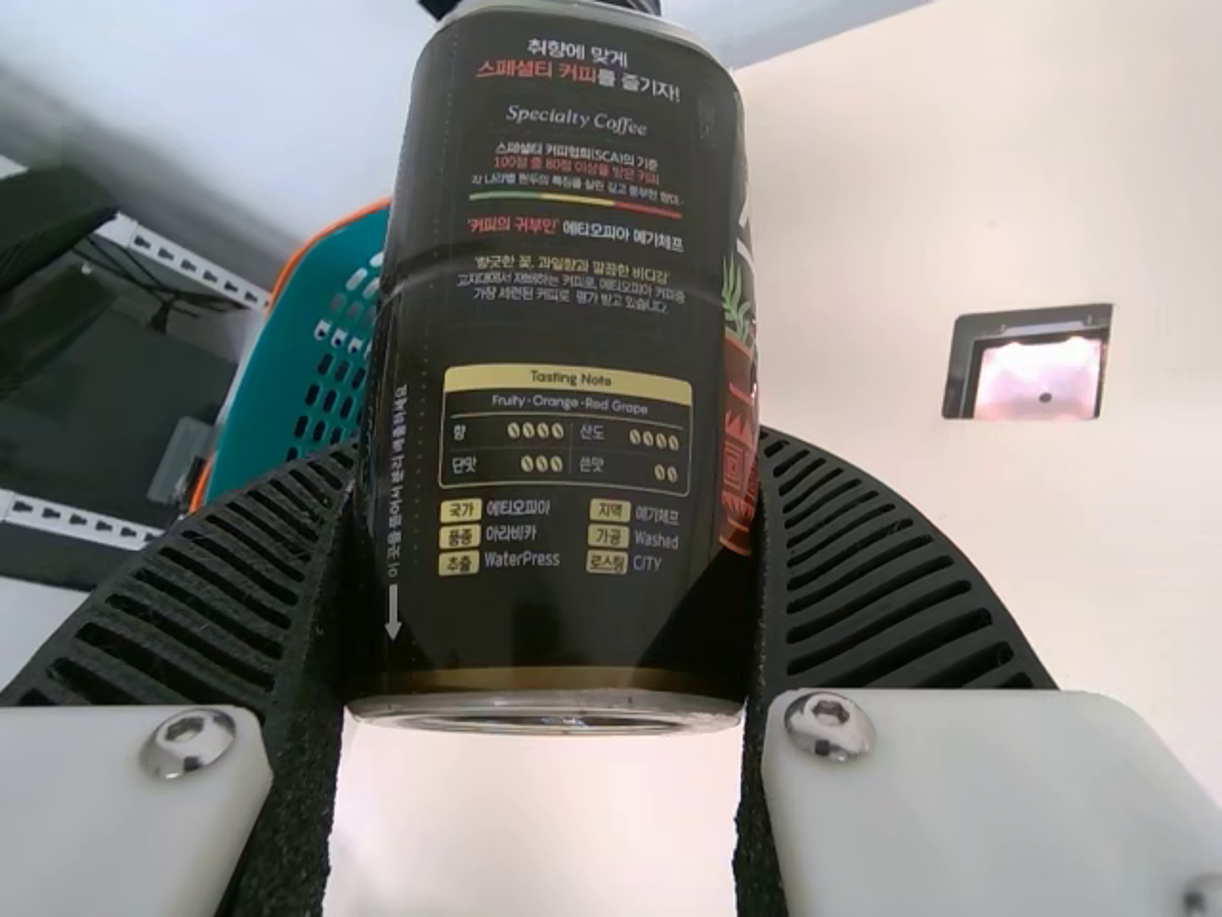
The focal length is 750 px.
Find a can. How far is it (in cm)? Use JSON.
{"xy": [554, 505], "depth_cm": 8.8}
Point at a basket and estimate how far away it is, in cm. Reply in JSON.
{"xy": [298, 396], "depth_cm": 73.5}
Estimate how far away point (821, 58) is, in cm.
45.6
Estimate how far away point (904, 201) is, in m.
0.39
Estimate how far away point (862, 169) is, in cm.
41.0
